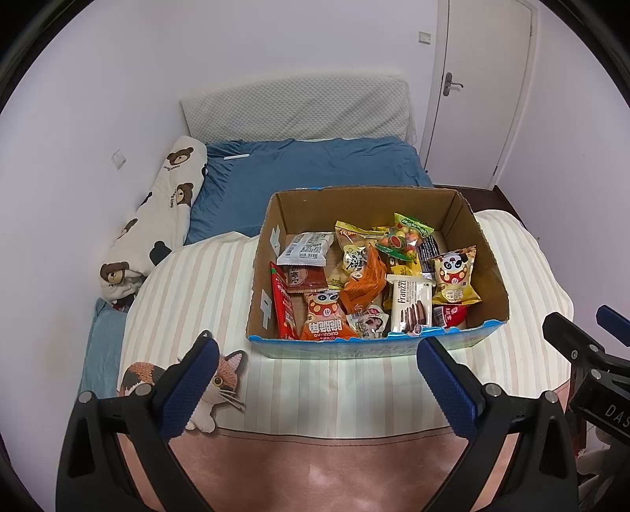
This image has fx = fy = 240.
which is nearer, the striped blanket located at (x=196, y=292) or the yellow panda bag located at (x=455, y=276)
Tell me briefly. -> The yellow panda bag, by the look of it.
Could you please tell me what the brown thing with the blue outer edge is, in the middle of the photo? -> An open cardboard box
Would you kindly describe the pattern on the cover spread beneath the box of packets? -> It has pale stripes in cream and other soft colours.
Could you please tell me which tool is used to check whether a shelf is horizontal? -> A spirit level
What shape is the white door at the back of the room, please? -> A tall rectangle
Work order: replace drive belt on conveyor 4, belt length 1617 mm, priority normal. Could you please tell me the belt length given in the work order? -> 1617 mm
